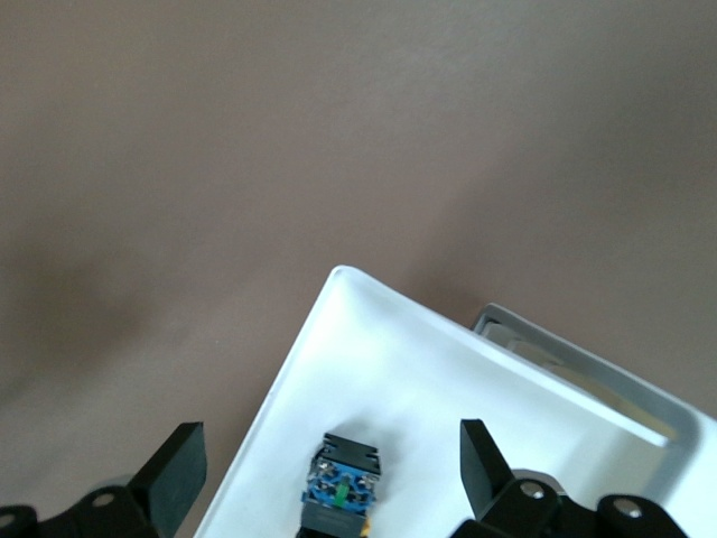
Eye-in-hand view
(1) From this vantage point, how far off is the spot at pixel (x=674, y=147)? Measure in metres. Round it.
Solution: 0.44
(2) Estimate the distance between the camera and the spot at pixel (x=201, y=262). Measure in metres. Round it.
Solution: 0.45
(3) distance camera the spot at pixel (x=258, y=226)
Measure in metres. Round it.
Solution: 0.44
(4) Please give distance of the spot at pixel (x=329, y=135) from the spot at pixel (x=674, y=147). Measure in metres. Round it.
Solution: 0.36
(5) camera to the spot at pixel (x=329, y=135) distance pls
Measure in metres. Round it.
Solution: 0.43
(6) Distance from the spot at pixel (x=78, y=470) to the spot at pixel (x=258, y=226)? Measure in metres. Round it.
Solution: 0.34
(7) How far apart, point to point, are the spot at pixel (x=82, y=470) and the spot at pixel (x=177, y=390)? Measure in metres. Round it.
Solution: 0.14
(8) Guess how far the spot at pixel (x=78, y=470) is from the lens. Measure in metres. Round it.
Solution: 0.47
